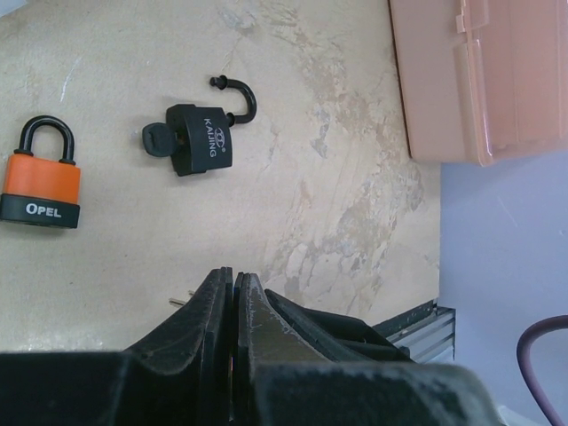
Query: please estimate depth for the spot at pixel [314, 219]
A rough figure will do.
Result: About 46 centimeters from the camera.
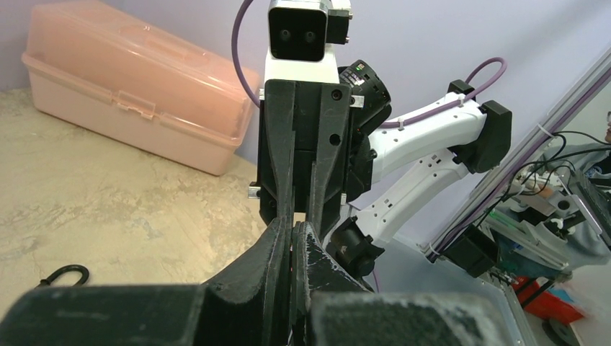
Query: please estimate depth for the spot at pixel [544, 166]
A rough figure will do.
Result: About 73 centimeters from the camera.
